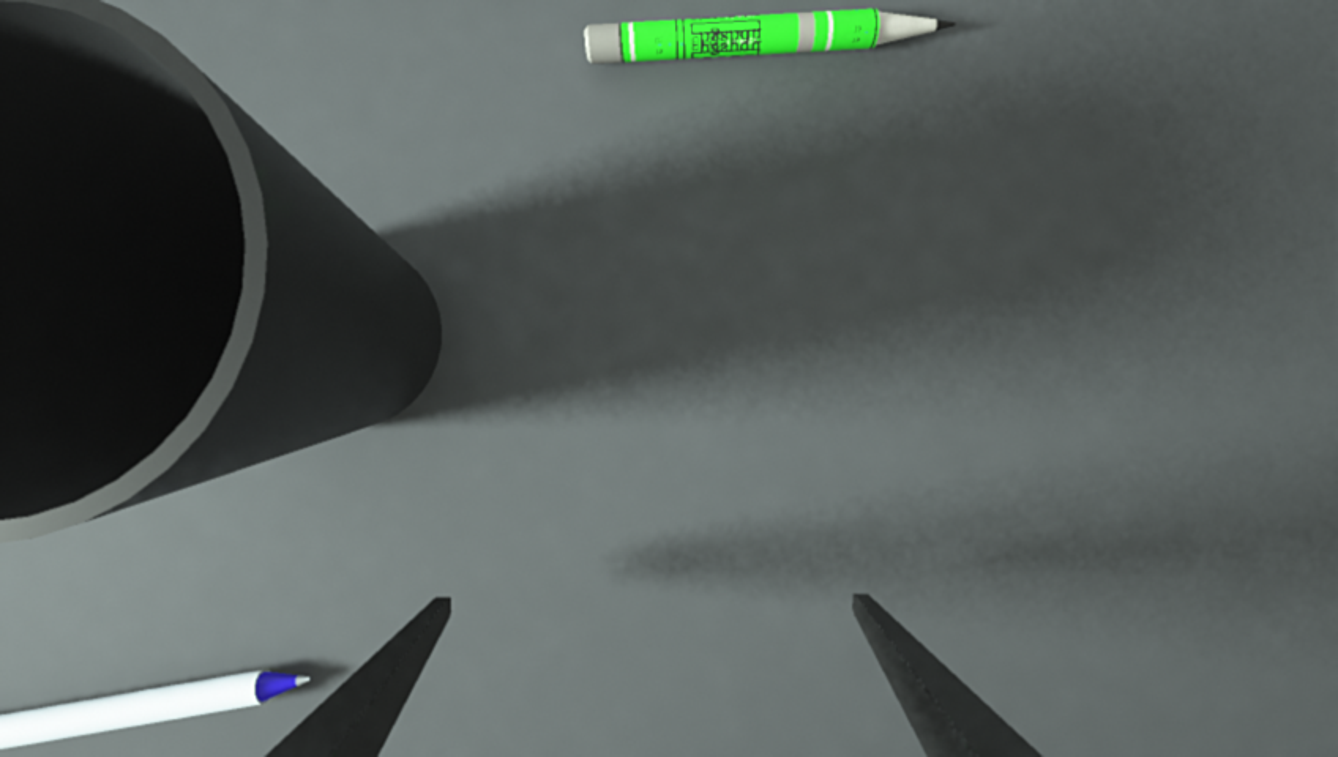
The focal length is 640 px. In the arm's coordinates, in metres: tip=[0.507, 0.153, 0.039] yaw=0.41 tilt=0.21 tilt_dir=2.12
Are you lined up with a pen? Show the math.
Pen: pixel (144, 707)
Spot straight below the gripper: (655, 581)
Offset right in the picture ≈ -0.139 m
Offset up in the picture ≈ -0.031 m
Picture right, in the arm's axes = (cos(yaw), sin(yaw)) = (cos(0.41), sin(0.41)) = (0.917, 0.399)
Picture up, in the arm's axes = (-sin(yaw), cos(yaw)) = (-0.399, 0.917)
Move = offset right × picture right + offset up × picture up = -0.139 × (0.917, 0.399) + (-0.031) × (-0.399, 0.917) = (-0.115, -0.084) m
Target = tip + move = (0.507, 0.153) + (-0.115, -0.084) = (0.392, 0.069) m
Distance to move = √((-0.115)² + (-0.084)²) = 0.142 m
Lined up (within 0.02 m)? 0.142 ≥ 0.02, so no
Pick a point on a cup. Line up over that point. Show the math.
Cup: pixel (168, 279)
Spot straight below the gripper: (655, 581)
Offset right in the picture ≈ -0.116 m
Offset up in the picture ≈ 0.081 m
Picture right, in the arm's axes = (cos(yaw), sin(yaw)) = (cos(0.41), sin(0.41)) = (0.917, 0.399)
Picture up, in the arm's axes = (-sin(yaw), cos(yaw)) = (-0.399, 0.917)
Move = offset right × picture right + offset up × picture up = -0.116 × (0.917, 0.399) + 0.081 × (-0.399, 0.917) = (-0.139, 0.028) m
Target = tip + move = (0.507, 0.153) + (-0.139, 0.028) = (0.368, 0.181) m
Distance to move = √((-0.139)² + 0.028²) = 0.142 m
Lined up before moving (within 0.02 m)? 0.142 ≥ 0.02, so no
